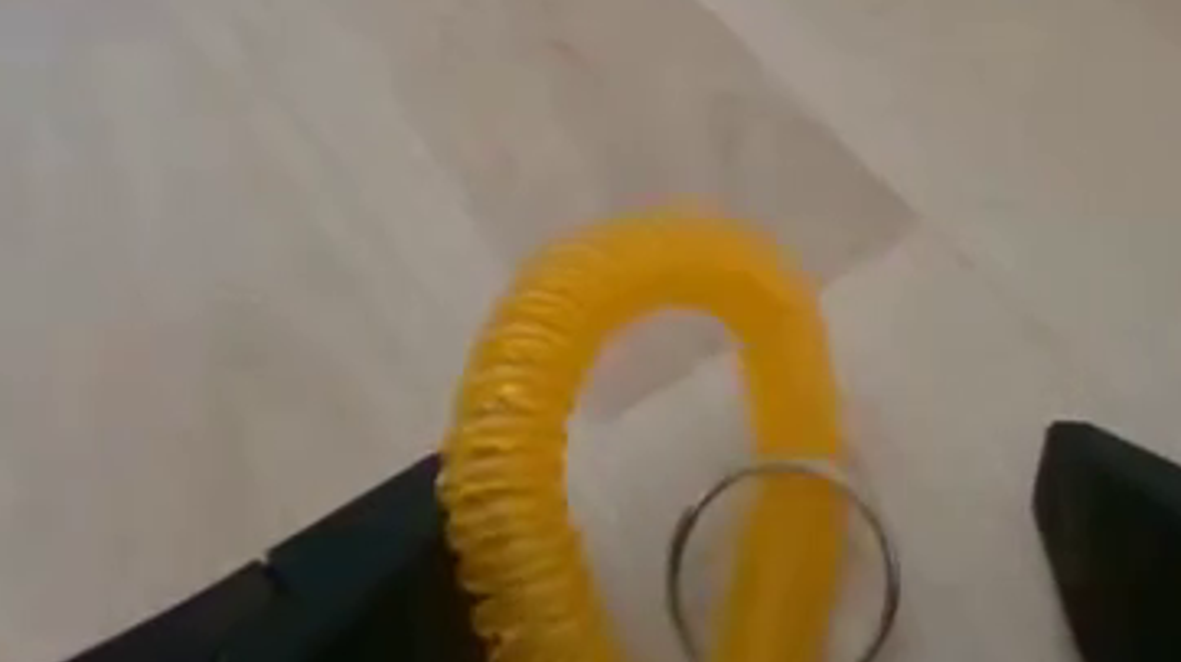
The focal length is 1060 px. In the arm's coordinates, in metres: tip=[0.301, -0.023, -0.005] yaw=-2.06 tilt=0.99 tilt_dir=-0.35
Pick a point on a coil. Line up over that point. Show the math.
Coil: at (484, 552)
Spot straight below the gripper: (782, 490)
Error right in the image: about -0.022 m
Error up in the image: about -0.016 m
Image right, in the arm's axes = (cos(yaw), sin(yaw)) = (cos(-2.06), sin(-2.06)) = (-0.470, -0.883)
Image up, in the arm's axes = (-sin(yaw), cos(yaw)) = (0.883, -0.470)
Move = error right * image right + error up * image up = -0.022 * (-0.470, -0.883) + (-0.016) * (0.883, -0.470) = (-0.004, 0.027) m
New position = tip + move = (0.301, -0.023) + (-0.004, 0.027) = (0.297, 0.004) m
Distance to move = sqrt((-0.004)^2 + 0.027^2) = 0.027 m
Lined up already (within 0.02 m)? 0.027 >= 0.02, so no
